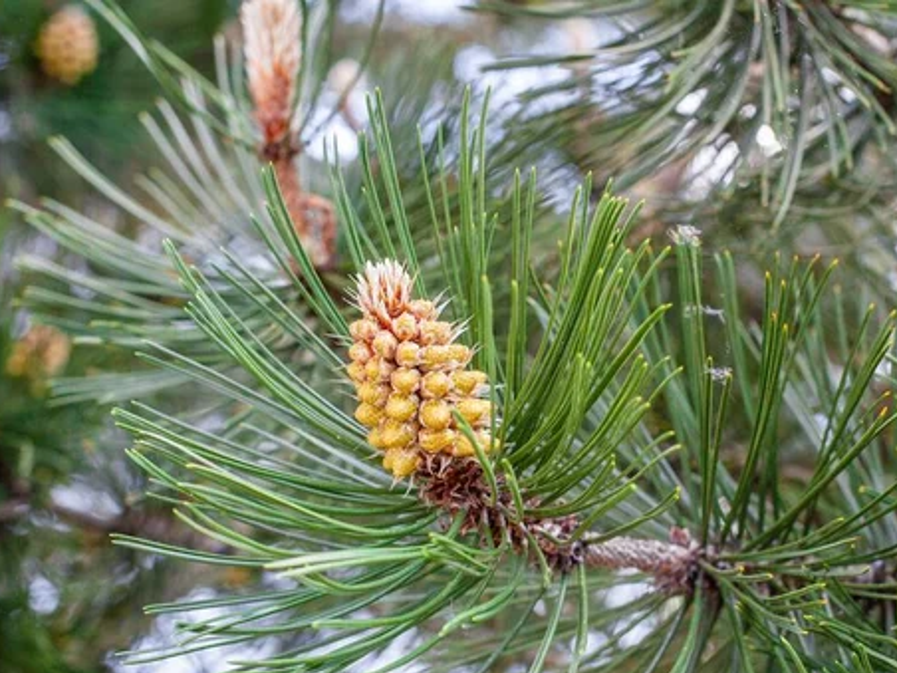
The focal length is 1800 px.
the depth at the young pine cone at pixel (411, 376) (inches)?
14.5 inches
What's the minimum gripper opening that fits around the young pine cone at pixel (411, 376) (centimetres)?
2.5 centimetres
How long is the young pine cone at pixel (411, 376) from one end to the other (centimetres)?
4.2 centimetres
